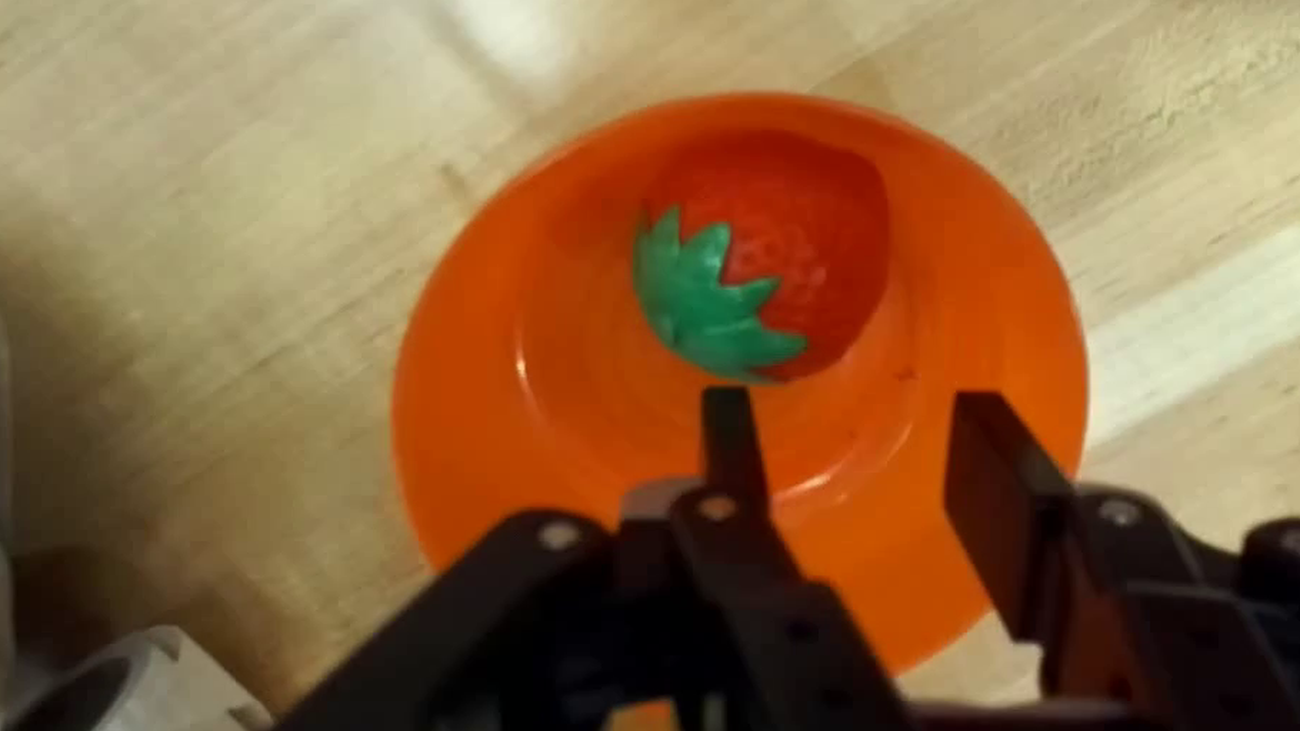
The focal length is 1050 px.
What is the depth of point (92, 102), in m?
0.199
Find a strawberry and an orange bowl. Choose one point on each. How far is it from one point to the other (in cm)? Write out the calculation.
Strawberry: pixel (762, 244), depth ~ 18.5 cm
Orange bowl: pixel (546, 394), depth ~ 21.8 cm
Gap across the image ~ 5.1 cm
Depth gap = 21.8 - 18.5 = 3.3 cm
Straight-line distance = sqrt(gap across the image**2 + depth gap**2) = sqrt(5.1**2 + 3.3**2) = 6.1 cm
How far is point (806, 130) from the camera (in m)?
0.189
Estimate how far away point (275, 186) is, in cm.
20.6
